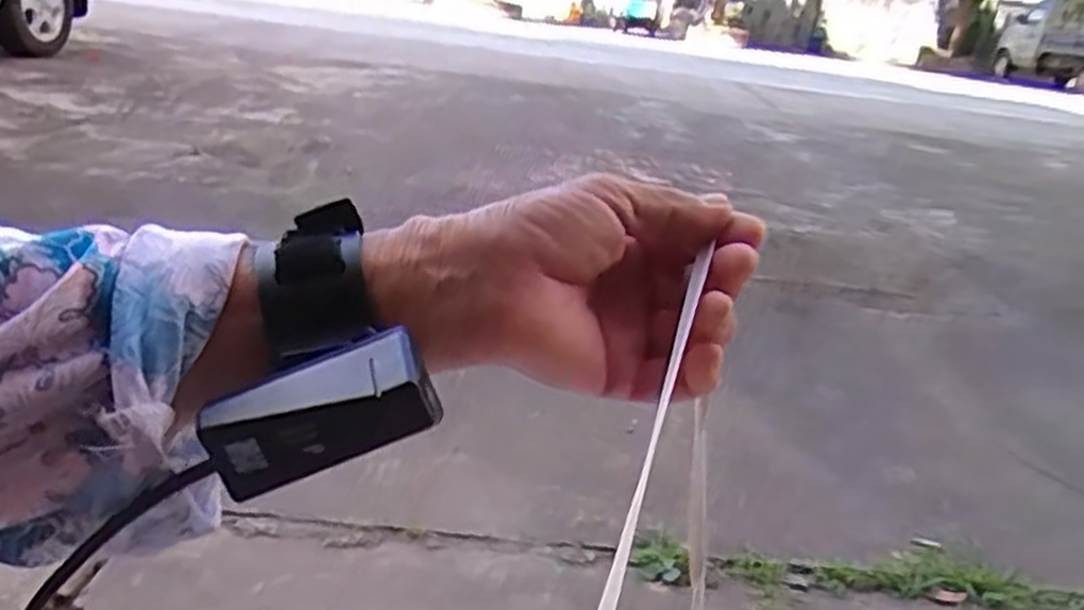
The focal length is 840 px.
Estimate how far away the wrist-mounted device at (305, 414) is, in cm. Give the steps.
Edges: (209, 459), (426, 371)
Physical span ≈ 7.2 cm
Span in the image = √((426 - 209)² + (459 - 371)²) = 234 px
Depth = focal length × physical span / span in the image = 840 × 7.2 / 234 = 25.8 cm
